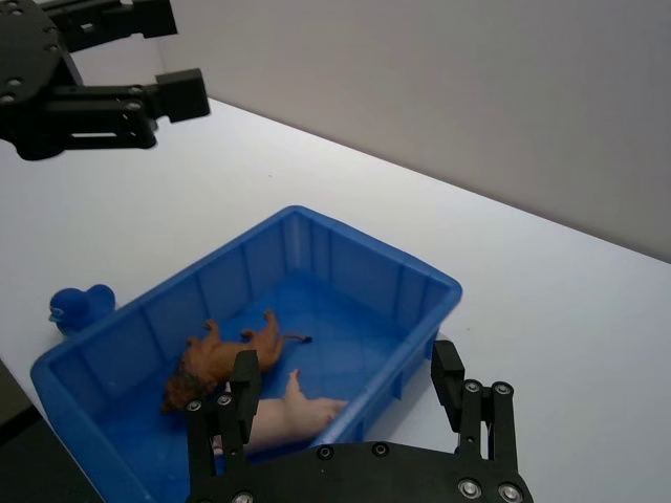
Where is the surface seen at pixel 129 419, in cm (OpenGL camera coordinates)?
(-14.8, -12.1, -29.6)

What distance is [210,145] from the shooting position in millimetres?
646

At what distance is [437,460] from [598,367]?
30.0 centimetres

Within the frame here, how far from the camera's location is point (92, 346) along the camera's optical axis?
0.27m

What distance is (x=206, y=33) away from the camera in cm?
72.7

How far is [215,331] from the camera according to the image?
0.33 metres

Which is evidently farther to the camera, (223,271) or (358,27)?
(358,27)

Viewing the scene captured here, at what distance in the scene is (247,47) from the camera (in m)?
0.68

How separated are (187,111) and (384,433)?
24.5cm

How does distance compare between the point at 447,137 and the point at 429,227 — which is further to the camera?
the point at 447,137

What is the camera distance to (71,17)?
198mm

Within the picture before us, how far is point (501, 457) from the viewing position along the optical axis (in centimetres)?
12.7

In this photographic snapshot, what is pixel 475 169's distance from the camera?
1.751 feet

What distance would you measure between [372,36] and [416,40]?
6.5 centimetres

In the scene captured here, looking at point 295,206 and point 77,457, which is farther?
point 295,206

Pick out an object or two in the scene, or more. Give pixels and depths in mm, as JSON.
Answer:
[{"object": "tabletop", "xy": [545, 313], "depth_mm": 381}, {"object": "pink doll", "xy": [284, 416], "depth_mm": 269}, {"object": "brown doll", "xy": [224, 355], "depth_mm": 305}, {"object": "small blue duck-shaped toy", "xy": [79, 308], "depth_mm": 341}, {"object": "box", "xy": [368, 241], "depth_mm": 348}]

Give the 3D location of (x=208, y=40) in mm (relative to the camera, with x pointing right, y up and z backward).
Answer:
(-224, 379, -733)

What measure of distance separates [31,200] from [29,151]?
1.506 feet
